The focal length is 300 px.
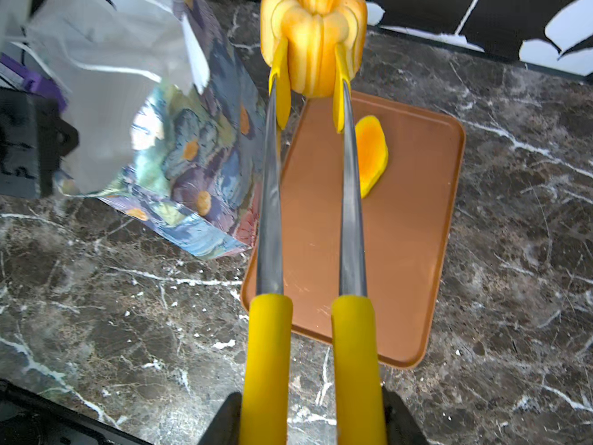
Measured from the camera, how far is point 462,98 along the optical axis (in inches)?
20.15

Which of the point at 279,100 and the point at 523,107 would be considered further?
the point at 523,107

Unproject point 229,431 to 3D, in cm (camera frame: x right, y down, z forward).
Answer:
(-1.6, 4.8, 7.3)

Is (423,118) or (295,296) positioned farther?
(423,118)

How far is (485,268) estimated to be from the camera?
1.418ft

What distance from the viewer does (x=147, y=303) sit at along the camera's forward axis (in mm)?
449

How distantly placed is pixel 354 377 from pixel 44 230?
23.07 inches

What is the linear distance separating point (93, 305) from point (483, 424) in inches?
22.23

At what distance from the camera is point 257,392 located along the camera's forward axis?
2.83 inches

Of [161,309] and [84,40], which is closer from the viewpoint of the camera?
[84,40]

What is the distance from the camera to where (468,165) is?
0.479 m

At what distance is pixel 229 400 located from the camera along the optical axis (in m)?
0.083

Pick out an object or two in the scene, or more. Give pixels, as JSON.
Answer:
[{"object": "bundt", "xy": [313, 25]}]

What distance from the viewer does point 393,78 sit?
0.532 meters

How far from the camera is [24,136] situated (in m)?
0.209

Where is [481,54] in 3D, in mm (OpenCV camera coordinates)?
(337, -283, 541)

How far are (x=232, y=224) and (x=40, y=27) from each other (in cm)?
25.0

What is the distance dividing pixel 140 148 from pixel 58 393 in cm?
38.7
